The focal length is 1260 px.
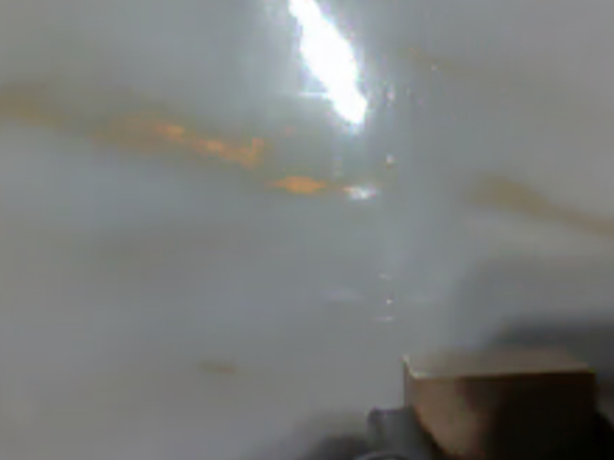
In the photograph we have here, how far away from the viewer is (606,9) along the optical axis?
0.28 metres

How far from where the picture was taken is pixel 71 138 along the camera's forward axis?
0.955 ft

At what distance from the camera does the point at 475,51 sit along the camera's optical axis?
0.28 m

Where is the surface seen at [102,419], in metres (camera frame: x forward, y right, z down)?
(0.292, -0.047, 0.043)

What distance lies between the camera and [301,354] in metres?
0.29

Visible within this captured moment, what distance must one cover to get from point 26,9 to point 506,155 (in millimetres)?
115

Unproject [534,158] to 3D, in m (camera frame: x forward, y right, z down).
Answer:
(0.283, 0.051, -0.016)

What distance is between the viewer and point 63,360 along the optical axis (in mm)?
292

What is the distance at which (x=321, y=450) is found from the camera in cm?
28.8

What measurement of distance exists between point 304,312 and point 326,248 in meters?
0.01

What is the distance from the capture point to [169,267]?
29.0cm

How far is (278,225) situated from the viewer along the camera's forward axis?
0.29 m

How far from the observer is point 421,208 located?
0.28 meters

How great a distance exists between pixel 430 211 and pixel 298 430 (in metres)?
0.06

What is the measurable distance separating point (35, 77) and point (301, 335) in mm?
86

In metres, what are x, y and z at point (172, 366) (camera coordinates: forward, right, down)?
(0.291, -0.031, 0.031)

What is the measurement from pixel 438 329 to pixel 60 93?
102mm
